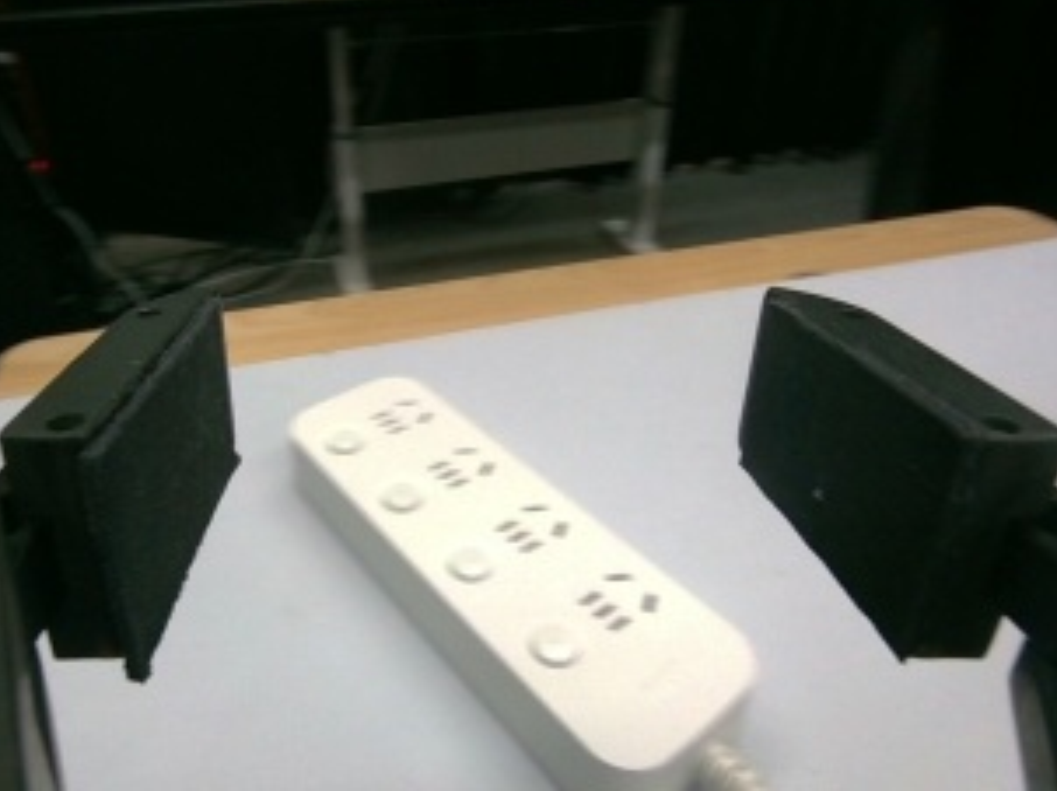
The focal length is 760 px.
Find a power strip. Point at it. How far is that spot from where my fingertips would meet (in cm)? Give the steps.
Where the fingertips would meet: pixel (502, 385), depth ≈ 11.2 cm
Power strip: pixel (516, 565), depth ≈ 27.2 cm
Ahead = object depth - fingertip depth = 27.2 - 11.2 = 16.0 cm
Right of the fingertips ≈ 1.9 cm
Down from the fingertips ≈ 6.7 cm
Total distance = √(ahead² + right² + down²) = √(16.0² + 1.9² + 6.7²) = 17.4 cm
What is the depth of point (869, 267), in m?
0.556
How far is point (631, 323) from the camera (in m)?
0.470
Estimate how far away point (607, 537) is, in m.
0.281
